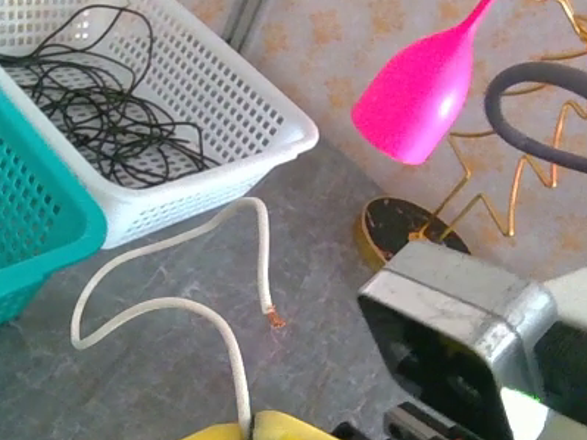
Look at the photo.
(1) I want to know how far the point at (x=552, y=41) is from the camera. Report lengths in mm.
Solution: 660 mm.
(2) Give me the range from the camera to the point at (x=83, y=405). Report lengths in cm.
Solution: 38.1 cm.
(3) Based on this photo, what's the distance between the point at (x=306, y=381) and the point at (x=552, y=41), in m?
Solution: 0.463 m.
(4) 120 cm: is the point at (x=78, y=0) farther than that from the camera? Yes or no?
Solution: No.
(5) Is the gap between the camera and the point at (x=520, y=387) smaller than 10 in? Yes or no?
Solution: Yes.
